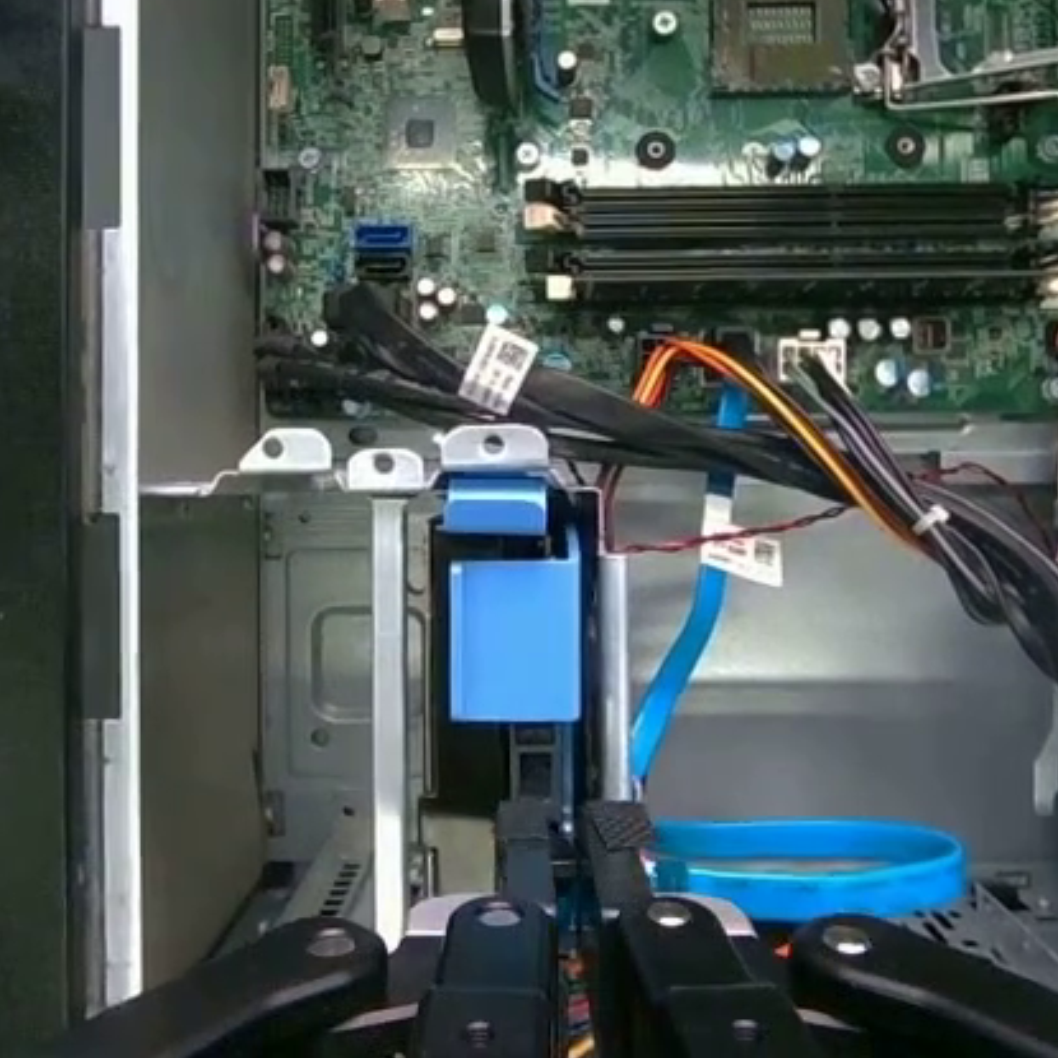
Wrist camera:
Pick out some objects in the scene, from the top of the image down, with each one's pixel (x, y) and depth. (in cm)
- blue plastic latch: [508, 503], 16.2 cm
- blue plastic latch: [516, 623], 16.4 cm

